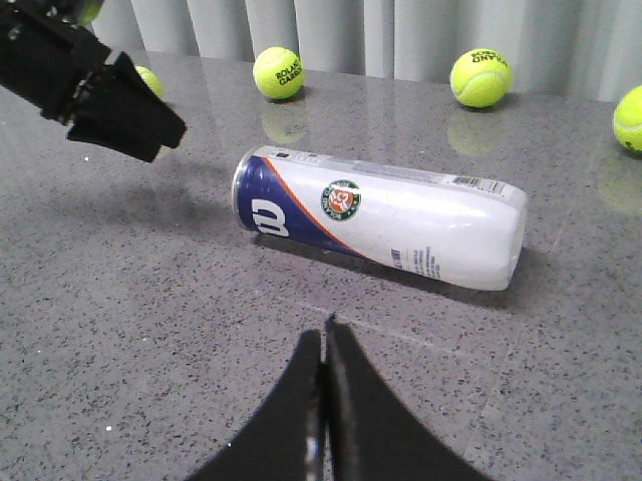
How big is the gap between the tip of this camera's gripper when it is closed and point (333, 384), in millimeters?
28

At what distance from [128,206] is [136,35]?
66.7cm

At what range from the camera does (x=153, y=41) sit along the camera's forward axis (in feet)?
3.128

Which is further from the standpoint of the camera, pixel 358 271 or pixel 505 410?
pixel 358 271

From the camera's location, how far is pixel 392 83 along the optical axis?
0.710 metres

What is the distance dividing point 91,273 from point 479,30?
1.763 ft

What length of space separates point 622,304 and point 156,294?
1.055 feet

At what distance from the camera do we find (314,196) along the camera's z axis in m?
0.344

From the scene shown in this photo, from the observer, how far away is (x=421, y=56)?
67.7 centimetres

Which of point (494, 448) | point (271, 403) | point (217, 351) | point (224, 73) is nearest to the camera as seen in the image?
point (271, 403)

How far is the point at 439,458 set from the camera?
6.5 centimetres

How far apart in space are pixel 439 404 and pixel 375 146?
32.9cm

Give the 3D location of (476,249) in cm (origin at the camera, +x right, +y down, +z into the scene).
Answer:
(9.6, 1.2, 29.8)

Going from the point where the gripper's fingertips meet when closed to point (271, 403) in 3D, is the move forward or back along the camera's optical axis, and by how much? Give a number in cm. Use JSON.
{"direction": "back", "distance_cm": 3.5}

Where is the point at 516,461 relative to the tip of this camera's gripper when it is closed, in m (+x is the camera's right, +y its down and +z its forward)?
(0.094, 0.082, 0.128)

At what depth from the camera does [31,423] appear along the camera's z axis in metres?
0.286

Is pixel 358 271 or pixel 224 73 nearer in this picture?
pixel 358 271

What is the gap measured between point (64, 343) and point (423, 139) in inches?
15.69

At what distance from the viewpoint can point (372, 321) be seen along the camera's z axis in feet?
1.078

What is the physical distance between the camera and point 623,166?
0.465m

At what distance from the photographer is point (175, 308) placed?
356 mm

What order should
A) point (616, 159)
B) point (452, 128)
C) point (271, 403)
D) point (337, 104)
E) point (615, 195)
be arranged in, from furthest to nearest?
point (337, 104), point (452, 128), point (616, 159), point (615, 195), point (271, 403)

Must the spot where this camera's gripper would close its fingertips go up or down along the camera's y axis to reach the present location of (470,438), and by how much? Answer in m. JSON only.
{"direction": "down", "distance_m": 0.076}

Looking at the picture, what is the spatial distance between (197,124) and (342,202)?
372 millimetres

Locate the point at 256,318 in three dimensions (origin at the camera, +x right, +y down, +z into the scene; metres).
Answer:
(-0.042, 0.062, 0.341)

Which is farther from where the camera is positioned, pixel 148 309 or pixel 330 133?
pixel 330 133

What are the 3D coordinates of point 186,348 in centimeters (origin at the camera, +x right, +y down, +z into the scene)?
(-8.6, 7.8, 32.4)
